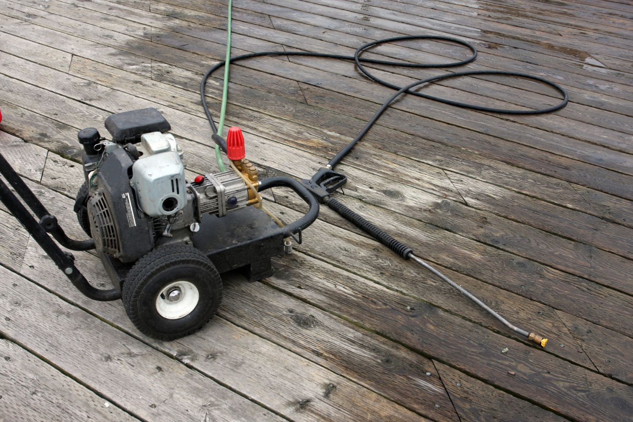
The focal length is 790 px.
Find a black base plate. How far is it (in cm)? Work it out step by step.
Location: (227, 244)
Edge pixels: (104, 266), (282, 236)
Size in pixels = √((282 − 104)² + (266 − 236)²) = 181 px
Real size ≈ 48.2 cm
Distance from the camera = focal length × real size ÷ size in pixels = 790 × 48.2 ÷ 181 = 210.4 cm
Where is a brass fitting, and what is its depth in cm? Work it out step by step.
Location: (249, 175)
Edge pixels: (243, 158), (256, 202)
Size in pixels = √((256 − 243)² + (202 − 158)²) = 46 px
Real size ≈ 12.3 cm
Distance from the camera = focal length × real size ÷ size in pixels = 790 × 12.3 ÷ 46 = 211.2 cm
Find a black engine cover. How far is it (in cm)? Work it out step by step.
Location: (117, 211)
Edge pixels: (107, 155), (126, 262)
Size in pixels = √((126 − 107)² + (262 − 155)²) = 109 px
Real size ≈ 25.7 cm
Distance from the camera = focal length × real size ÷ size in pixels = 790 × 25.7 ÷ 109 = 186.3 cm
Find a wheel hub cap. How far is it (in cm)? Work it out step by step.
Location: (177, 300)
Edge pixels: (157, 311), (197, 288)
Size in pixels = √((197 − 157)² + (311 − 288)²) = 46 px
Real size ≈ 11.4 cm
Distance from the camera = focal length × real size ÷ size in pixels = 790 × 11.4 ÷ 46 = 195.8 cm
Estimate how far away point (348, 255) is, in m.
2.352
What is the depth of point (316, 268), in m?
2.288
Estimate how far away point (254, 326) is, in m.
2.076
